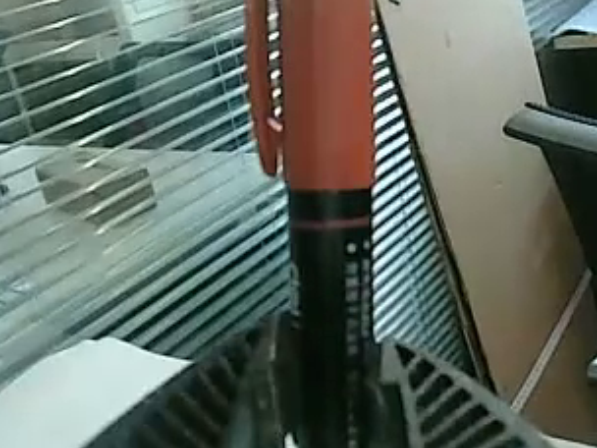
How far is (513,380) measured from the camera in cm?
134.0

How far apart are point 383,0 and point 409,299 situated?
44.4cm

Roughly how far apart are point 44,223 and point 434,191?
21.66 inches

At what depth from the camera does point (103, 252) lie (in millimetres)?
935

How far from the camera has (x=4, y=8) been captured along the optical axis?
0.82 metres

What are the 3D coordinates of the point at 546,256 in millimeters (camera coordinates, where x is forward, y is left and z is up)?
(1456, -416, -55)

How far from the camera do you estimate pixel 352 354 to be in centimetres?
12.6

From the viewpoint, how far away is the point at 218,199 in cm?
105.6

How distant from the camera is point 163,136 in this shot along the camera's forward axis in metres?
0.98

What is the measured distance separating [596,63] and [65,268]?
43.48 inches

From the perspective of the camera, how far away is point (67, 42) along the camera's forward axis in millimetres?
880

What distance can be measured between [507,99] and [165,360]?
31.59 inches

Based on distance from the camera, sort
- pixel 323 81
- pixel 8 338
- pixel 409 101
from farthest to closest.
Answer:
pixel 409 101
pixel 8 338
pixel 323 81

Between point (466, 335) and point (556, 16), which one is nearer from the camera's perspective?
point (466, 335)

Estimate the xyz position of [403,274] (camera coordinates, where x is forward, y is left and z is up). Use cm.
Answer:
(129.8, -15.5, -7.4)

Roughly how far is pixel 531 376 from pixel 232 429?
1.35 meters

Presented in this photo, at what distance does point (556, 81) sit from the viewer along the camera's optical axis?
5.292 feet

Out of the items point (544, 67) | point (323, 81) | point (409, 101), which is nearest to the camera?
point (323, 81)

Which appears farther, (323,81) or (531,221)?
(531,221)

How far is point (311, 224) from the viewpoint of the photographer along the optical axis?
119mm

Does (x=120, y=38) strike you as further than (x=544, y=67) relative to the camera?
No

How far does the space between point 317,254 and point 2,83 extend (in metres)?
0.78

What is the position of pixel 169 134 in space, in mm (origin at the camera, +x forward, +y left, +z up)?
(992, 142, 99)
